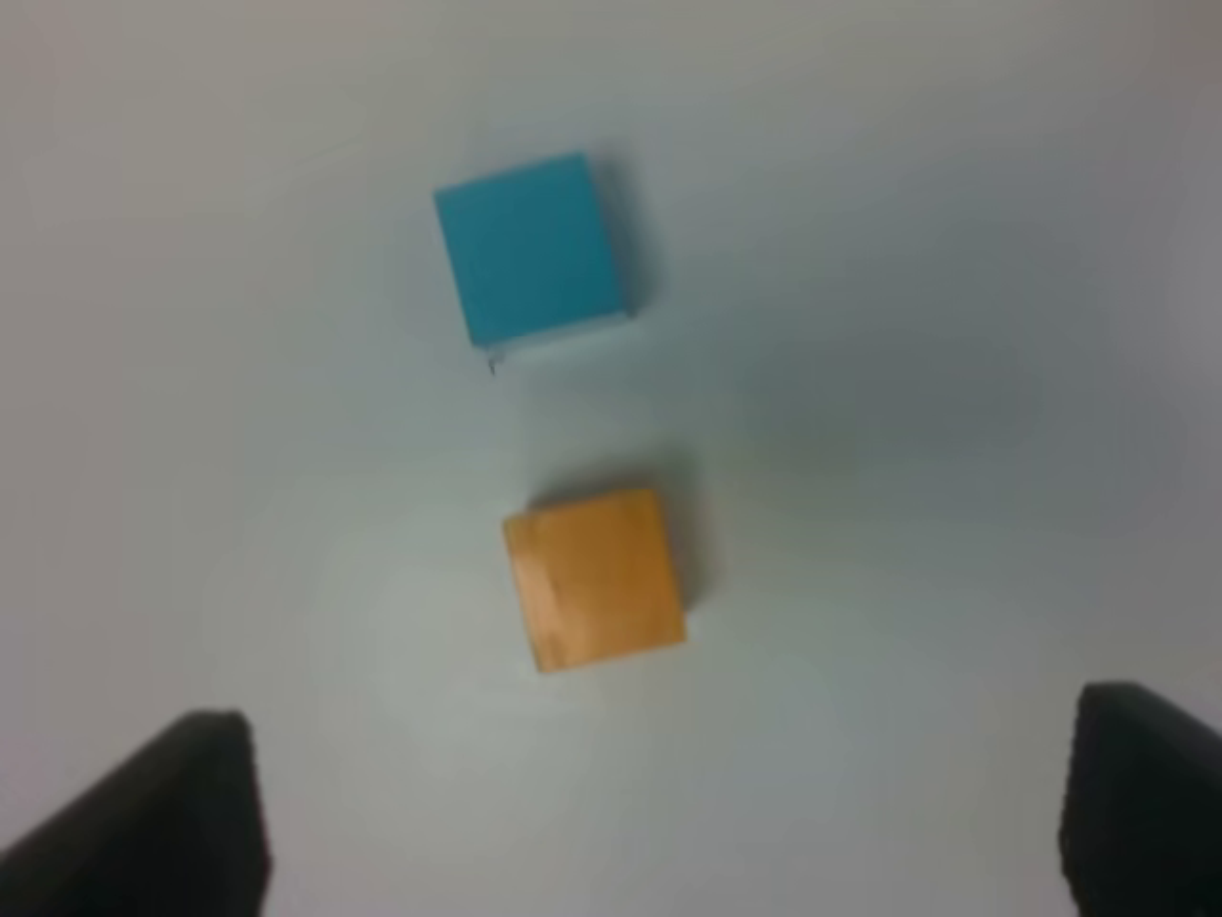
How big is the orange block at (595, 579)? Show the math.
Actual size ~ 4.1 cm
Edges: (579, 504), (613, 656)
Size in pixels = sqrt((613 - 579)**2 + (656 - 504)**2) = 156 px
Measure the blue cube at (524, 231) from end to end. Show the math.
Actual size ~ 4.2 cm
Edges: (509, 173), (551, 330)
Size in pixels = sqrt((551 - 509)**2 + (330 - 173)**2) = 163 px
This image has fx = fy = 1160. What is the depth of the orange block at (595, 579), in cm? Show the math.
Distance = focal length * actual size / size in pixels = 1160 * 4.1 / 156 = 30.5 cm
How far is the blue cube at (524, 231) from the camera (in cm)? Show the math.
Distance = focal length * actual size / size in pixels = 1160 * 4.2 / 163 = 29.9 cm
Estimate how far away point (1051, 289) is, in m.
0.340
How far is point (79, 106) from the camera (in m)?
0.353
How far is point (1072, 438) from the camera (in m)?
0.339
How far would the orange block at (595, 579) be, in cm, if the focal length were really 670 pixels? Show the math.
Distance = focal length * actual size / size in pixels = 670 * 4.1 / 156 = 17.6 cm
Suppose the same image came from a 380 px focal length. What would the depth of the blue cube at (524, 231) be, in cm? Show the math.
Distance = focal length * actual size / size in pixels = 380 * 4.2 / 163 = 9.8 cm
